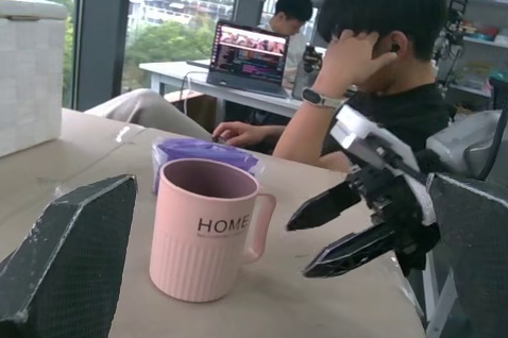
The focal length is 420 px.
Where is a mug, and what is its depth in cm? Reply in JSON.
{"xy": [210, 249], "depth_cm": 30.7}
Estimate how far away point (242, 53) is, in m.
1.58
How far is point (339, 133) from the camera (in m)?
0.32
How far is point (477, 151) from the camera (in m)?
0.32
